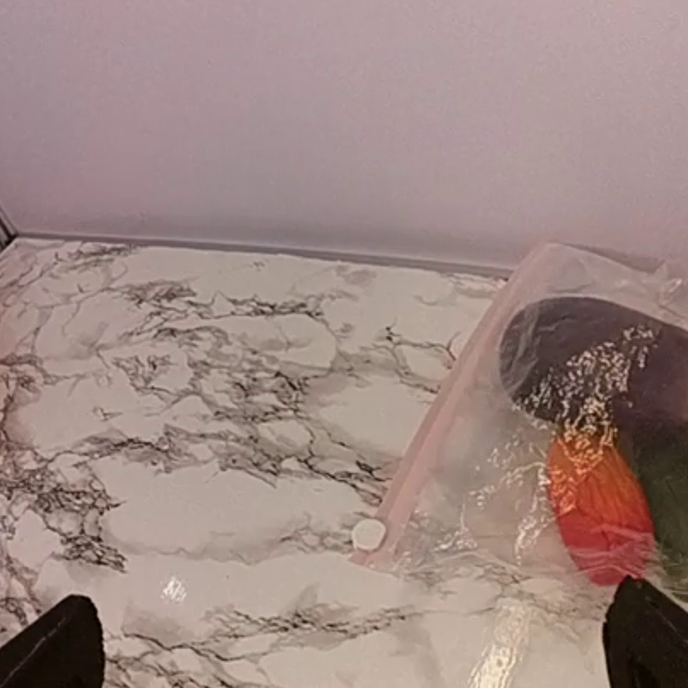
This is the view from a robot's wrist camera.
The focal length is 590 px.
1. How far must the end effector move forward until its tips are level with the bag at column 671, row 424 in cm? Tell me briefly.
Around 15.2 centimetres forward.
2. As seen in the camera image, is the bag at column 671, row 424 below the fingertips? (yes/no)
No.
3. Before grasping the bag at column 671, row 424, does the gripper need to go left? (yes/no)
No
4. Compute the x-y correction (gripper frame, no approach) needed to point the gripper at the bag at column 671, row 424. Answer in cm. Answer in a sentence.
The gripper should go 16.2 centimetres right and 6.6 centimetres down.
